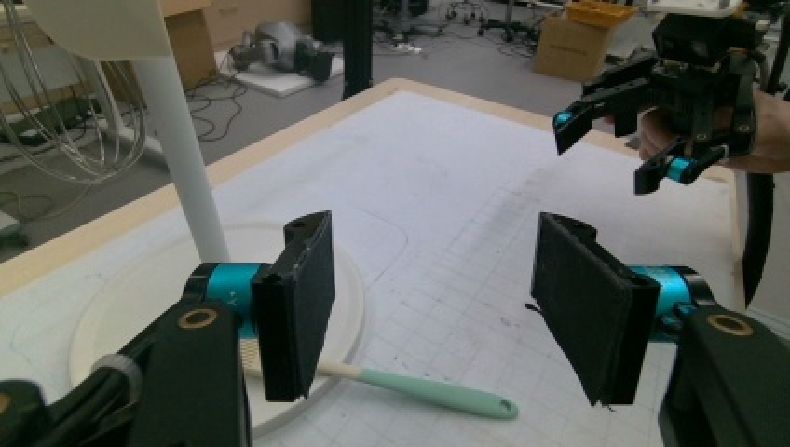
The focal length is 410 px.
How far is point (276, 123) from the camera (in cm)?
202.9
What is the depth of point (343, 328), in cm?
30.1
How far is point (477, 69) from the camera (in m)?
2.845
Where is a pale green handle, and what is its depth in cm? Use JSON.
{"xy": [477, 403], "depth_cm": 26.4}
